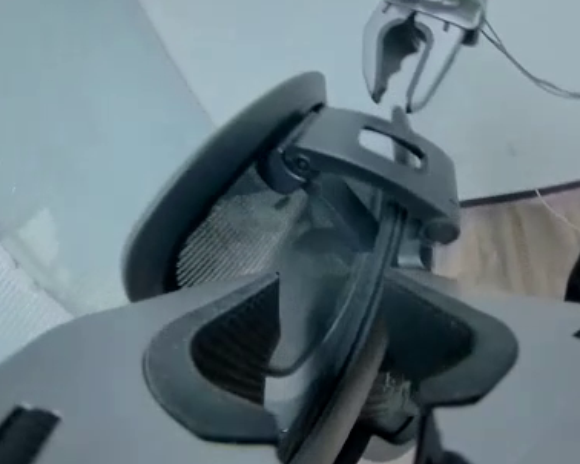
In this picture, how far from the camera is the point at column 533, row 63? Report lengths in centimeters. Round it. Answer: Around 40 cm.
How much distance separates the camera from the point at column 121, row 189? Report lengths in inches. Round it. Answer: About 36 in.
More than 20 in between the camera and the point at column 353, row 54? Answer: yes
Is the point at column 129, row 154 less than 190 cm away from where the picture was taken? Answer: yes
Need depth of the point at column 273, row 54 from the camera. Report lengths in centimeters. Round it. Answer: The point at column 273, row 54 sits about 87 cm away.
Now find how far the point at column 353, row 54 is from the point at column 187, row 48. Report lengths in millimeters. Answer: roughly 907 mm
